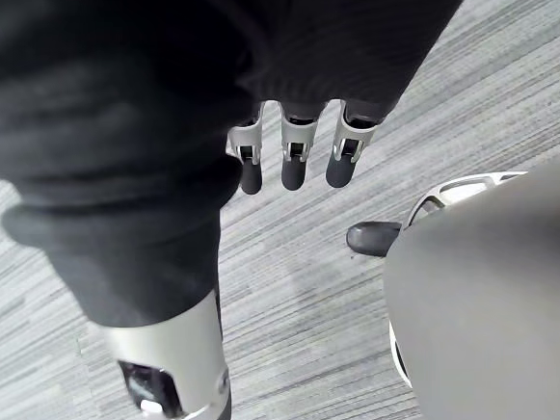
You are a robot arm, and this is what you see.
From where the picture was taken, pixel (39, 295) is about 87.0 centimeters away.
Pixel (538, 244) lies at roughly 10.1 centimeters from the camera.
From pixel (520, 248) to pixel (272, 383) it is 58.8 centimeters.
